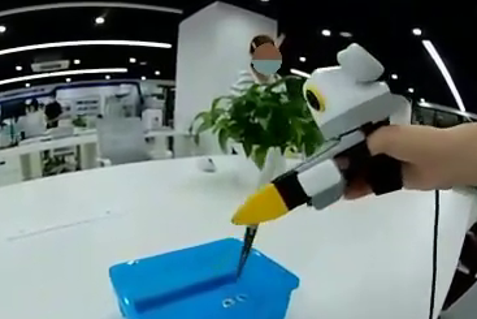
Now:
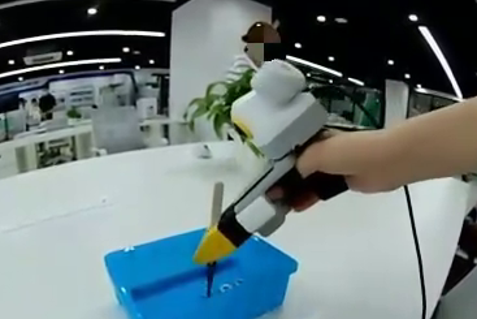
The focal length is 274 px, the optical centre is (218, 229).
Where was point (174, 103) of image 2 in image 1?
[180, 115]
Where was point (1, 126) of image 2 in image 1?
[7, 132]
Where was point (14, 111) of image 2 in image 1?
[21, 117]
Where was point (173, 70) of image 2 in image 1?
[179, 82]
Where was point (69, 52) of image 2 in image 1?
[76, 61]
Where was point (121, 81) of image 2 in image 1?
[127, 91]
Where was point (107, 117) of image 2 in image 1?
[112, 127]
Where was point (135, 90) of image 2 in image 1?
[141, 101]
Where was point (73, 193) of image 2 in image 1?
[78, 203]
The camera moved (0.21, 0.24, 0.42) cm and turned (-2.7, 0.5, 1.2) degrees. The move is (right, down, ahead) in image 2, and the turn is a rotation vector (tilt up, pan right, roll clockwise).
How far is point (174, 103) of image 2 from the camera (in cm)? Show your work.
In image 1: (180, 115)
Lens distortion: too large to triangulate
Estimated depth ≈ 312.1 cm
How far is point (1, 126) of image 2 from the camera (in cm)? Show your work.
In image 1: (7, 132)
Lens distortion: too large to triangulate
Estimated depth ≈ 339.4 cm
